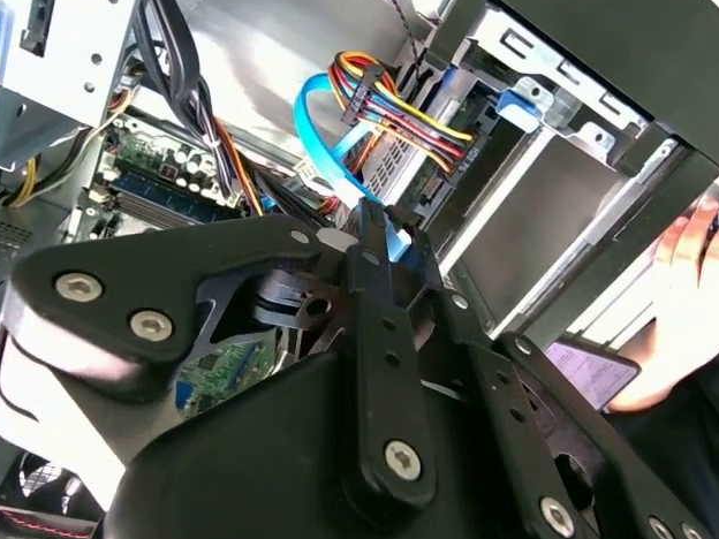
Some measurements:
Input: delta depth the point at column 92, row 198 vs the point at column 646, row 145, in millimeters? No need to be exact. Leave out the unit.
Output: 125
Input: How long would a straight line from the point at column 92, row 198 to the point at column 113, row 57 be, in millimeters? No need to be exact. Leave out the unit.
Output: 186
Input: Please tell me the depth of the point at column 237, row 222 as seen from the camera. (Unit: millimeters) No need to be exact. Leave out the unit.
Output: 104
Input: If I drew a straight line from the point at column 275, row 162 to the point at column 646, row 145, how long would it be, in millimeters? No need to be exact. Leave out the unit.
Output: 238
